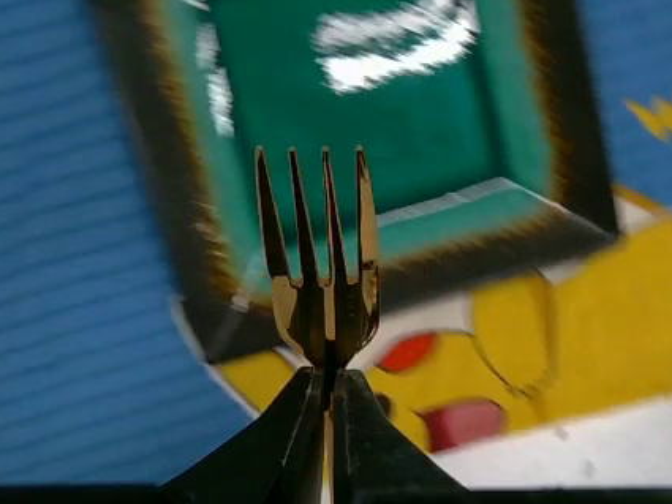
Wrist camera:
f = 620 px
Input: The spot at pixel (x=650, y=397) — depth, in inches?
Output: 12 in
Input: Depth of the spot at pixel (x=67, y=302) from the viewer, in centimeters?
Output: 30 cm
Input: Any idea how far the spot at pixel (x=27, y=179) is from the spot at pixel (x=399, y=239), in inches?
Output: 7 in
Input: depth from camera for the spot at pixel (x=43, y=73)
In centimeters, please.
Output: 29 cm
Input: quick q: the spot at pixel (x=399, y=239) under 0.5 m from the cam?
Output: yes
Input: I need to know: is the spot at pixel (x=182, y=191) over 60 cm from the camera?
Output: no
